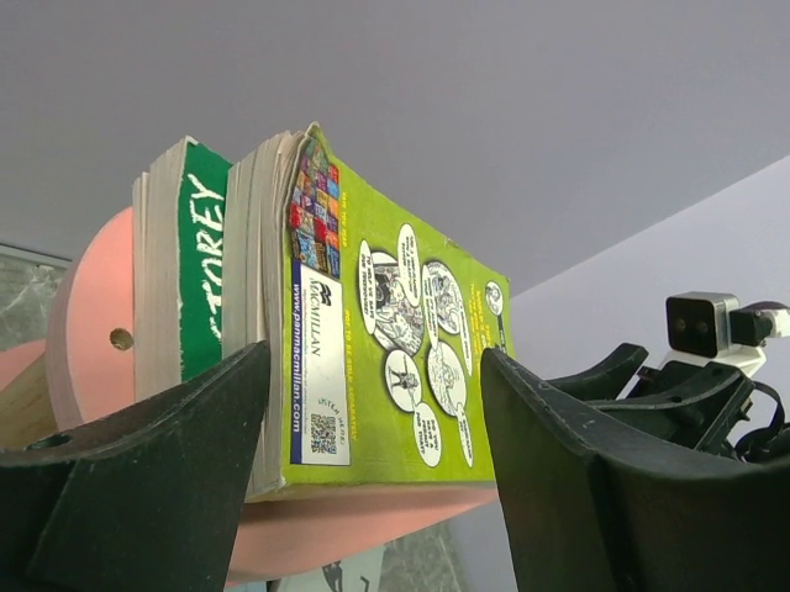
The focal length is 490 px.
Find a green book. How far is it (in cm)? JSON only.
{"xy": [198, 259], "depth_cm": 17.4}
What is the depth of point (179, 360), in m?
0.153
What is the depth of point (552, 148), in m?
0.615
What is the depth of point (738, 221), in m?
0.787
